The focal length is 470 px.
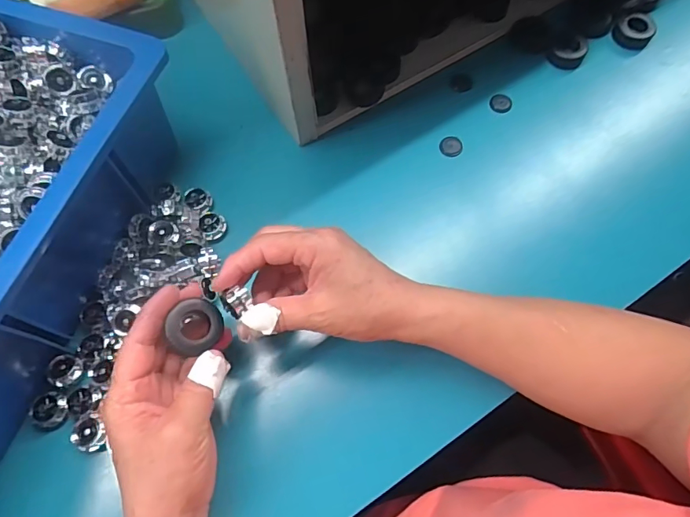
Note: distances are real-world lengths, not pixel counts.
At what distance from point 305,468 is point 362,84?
354mm

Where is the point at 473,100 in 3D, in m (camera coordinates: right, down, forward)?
(0.134, -0.165, 0.489)

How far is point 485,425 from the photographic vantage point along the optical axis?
0.452 meters

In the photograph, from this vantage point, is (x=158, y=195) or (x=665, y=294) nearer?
(x=158, y=195)

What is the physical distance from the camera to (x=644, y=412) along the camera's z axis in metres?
0.302

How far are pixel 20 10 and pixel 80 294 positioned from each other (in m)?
0.246

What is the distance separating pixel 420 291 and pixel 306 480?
0.172 m

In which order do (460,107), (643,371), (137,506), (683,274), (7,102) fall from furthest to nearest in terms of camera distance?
(683,274), (460,107), (7,102), (643,371), (137,506)

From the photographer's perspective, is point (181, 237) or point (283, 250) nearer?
point (283, 250)

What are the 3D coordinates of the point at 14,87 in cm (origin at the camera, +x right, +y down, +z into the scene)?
(-25.9, -13.4, 36.9)

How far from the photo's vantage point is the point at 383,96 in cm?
46.3

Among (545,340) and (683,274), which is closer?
(545,340)

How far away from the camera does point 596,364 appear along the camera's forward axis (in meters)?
0.306

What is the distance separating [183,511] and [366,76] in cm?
40.0

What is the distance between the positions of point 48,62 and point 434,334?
36.2 cm

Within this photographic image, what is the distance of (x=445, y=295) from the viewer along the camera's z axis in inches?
12.34

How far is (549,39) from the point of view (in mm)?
516

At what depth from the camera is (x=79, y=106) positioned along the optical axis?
37.0cm

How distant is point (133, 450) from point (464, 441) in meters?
0.295

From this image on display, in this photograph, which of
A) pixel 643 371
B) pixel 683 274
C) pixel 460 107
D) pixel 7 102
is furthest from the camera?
pixel 683 274

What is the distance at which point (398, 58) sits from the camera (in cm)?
47.5

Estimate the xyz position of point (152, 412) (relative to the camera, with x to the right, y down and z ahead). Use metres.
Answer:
(-0.117, 0.094, 0.286)

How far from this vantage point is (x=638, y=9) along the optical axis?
1.756 ft
